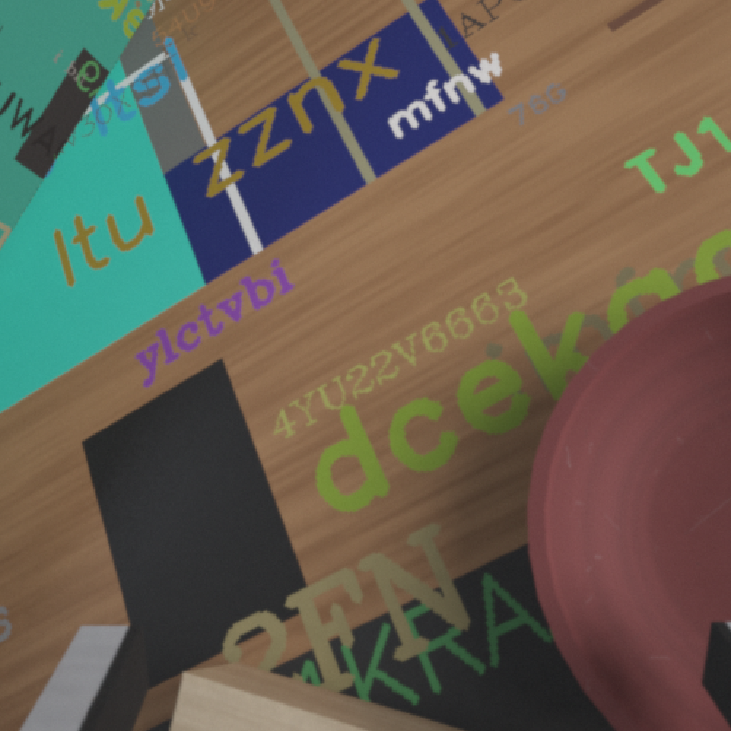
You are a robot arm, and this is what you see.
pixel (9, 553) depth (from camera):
19.0 centimeters
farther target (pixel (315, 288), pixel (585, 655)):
pixel (315, 288)
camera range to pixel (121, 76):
22.7 centimeters
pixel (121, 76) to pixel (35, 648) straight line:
16.7 centimeters
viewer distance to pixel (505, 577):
14.6 centimeters
